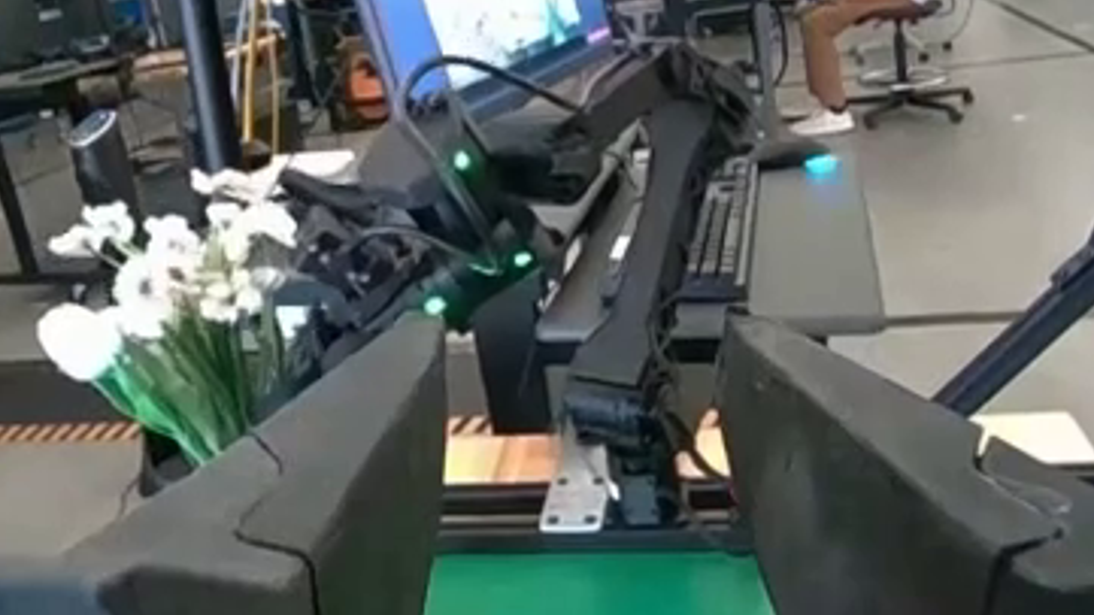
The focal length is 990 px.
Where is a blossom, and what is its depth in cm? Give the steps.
Location: (77, 328)
Edge pixels: (51, 309), (111, 368)
Span in pixels = sqrt((111 - 51)^2 + (368 - 309)^2) = 84 px
Real span ≈ 4.7 cm
Depth = focal length * real span / span in pixels = 990 * 4.7 / 84 = 55.4 cm
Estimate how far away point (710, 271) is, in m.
1.053
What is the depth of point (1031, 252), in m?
3.193
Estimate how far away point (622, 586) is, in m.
0.732
